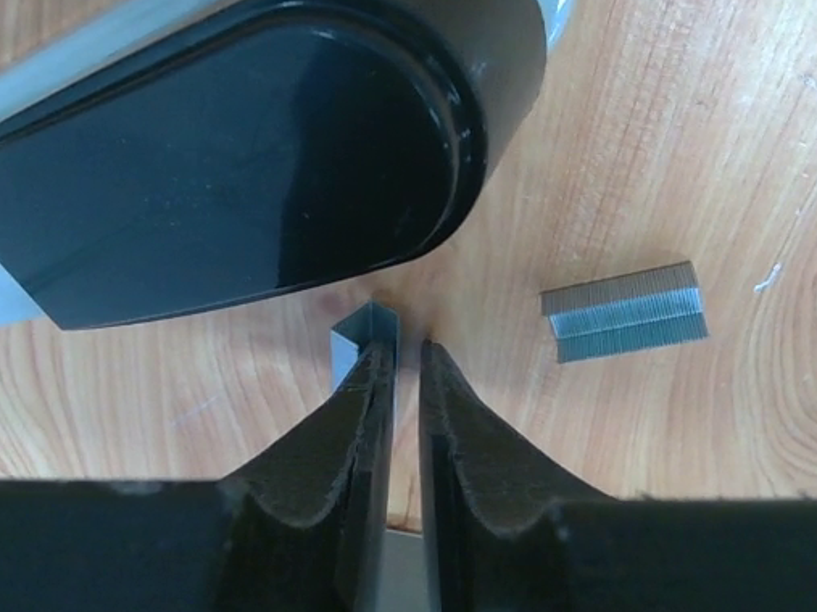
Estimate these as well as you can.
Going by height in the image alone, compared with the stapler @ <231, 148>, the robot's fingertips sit lower.
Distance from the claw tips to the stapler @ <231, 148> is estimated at 9.5 centimetres.
